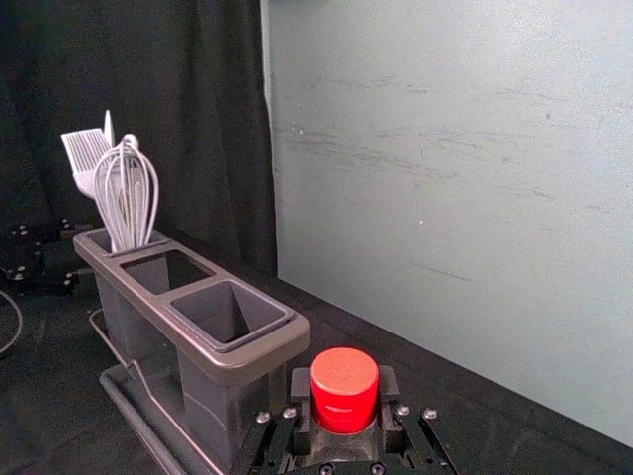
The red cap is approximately 1 inch in width.
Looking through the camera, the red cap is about 6 inches away.
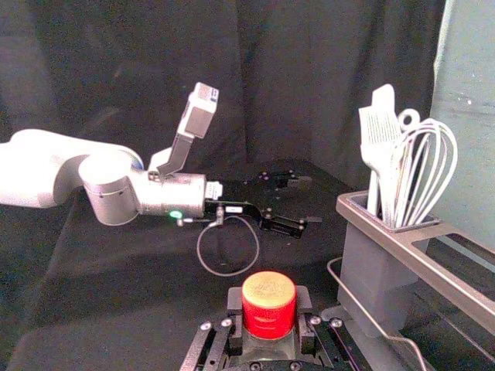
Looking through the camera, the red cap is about 6 inches away.
